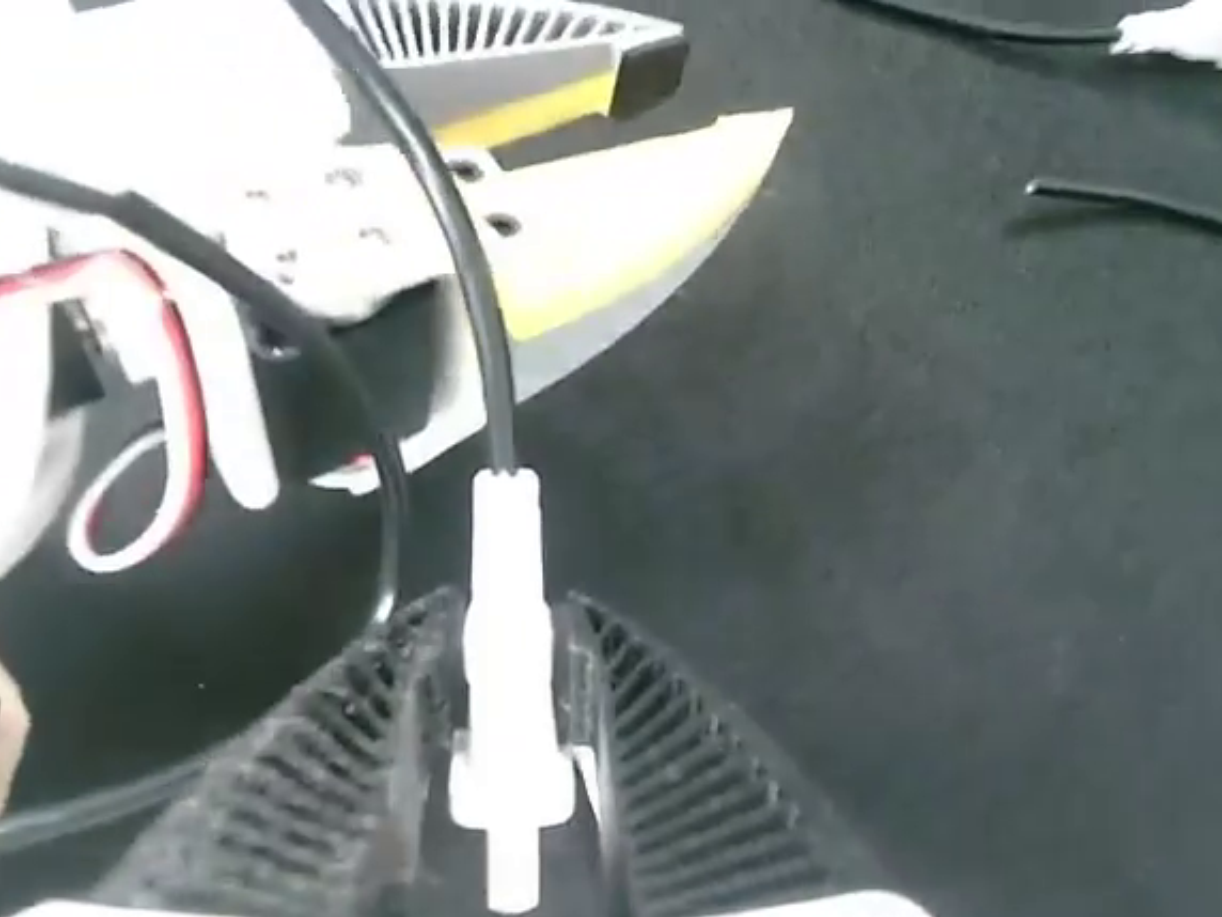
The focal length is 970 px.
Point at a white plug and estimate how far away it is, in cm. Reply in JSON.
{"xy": [511, 789], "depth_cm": 11.9}
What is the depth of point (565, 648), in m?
0.122
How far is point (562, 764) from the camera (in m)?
0.125
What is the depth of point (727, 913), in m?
0.079
